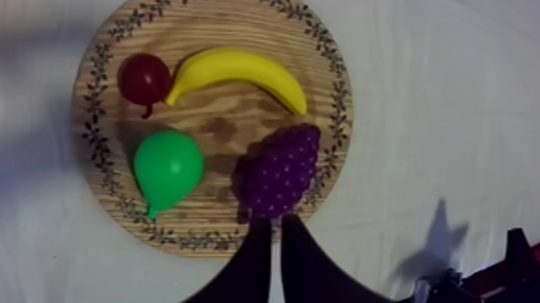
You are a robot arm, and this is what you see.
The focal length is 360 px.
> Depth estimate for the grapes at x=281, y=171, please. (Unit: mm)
401 mm
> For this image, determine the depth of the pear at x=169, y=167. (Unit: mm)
347 mm
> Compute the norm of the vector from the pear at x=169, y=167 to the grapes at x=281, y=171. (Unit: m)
0.125 m
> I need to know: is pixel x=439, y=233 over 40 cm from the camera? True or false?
true
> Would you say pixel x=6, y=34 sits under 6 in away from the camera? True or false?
false
